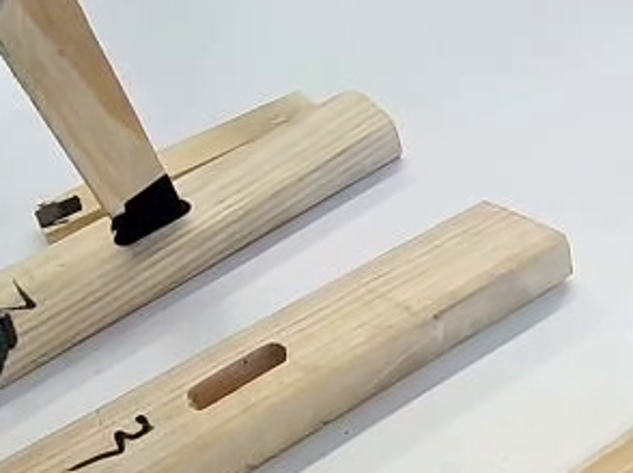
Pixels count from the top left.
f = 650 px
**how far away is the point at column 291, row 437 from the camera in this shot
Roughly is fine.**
Approx. 19 cm

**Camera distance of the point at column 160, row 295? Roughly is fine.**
Approx. 25 cm

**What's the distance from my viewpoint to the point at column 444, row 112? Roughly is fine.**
Approx. 32 cm

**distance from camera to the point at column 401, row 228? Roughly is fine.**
Approx. 26 cm

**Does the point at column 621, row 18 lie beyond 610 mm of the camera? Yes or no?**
No

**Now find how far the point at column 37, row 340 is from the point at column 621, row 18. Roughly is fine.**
Approx. 32 cm

